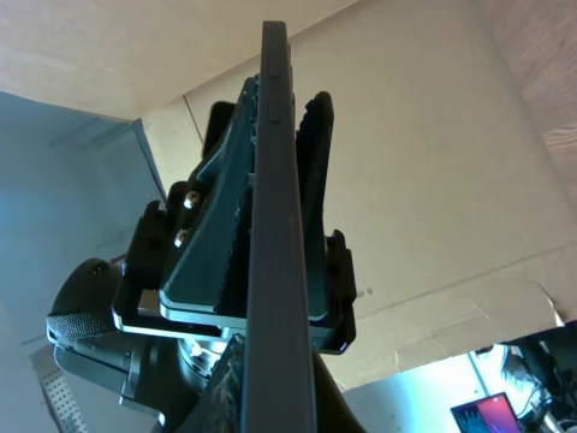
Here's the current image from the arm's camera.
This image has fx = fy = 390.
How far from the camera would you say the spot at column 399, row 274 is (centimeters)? Around 84.5 cm.
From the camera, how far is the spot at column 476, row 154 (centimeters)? Around 79.8 cm.
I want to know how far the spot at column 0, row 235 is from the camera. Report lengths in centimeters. Around 219.5 cm.
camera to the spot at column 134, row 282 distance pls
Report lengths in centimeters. Around 15.7 cm.
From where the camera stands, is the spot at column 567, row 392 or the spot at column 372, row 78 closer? The spot at column 372, row 78.
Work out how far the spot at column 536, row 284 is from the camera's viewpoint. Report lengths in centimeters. Around 81.0 cm.
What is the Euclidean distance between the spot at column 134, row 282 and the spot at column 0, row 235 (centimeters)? Around 258.1 cm.
